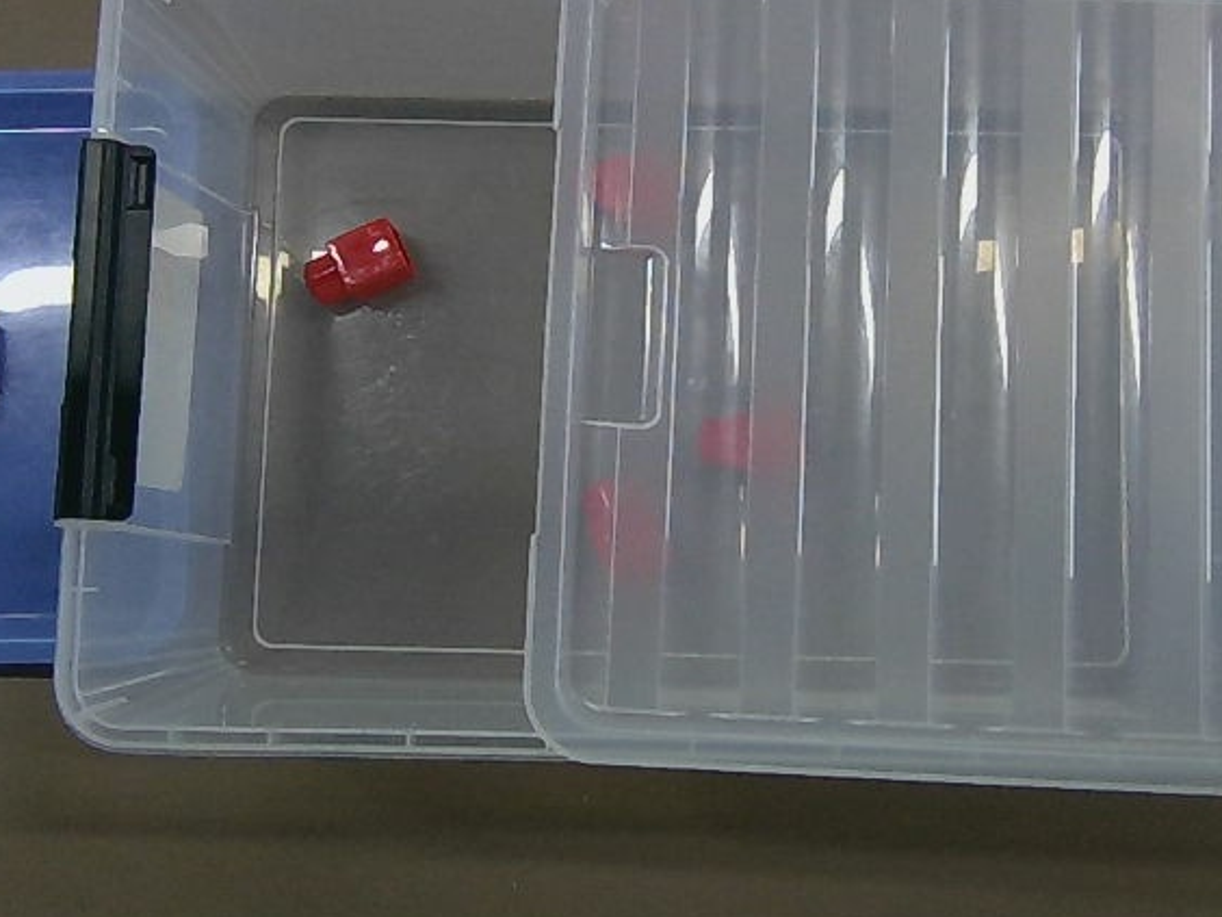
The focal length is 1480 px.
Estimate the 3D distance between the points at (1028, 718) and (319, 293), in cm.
45.3
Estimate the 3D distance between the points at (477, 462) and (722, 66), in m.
0.264
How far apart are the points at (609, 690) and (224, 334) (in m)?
0.339
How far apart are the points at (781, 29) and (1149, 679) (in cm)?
34.3
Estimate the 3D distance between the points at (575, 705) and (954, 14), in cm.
36.5
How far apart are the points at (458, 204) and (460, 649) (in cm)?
25.8
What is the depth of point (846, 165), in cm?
82.3
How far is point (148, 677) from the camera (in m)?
0.827
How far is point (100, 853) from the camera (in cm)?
82.5
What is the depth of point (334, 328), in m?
0.858
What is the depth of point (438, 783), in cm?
83.5
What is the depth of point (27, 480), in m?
0.840
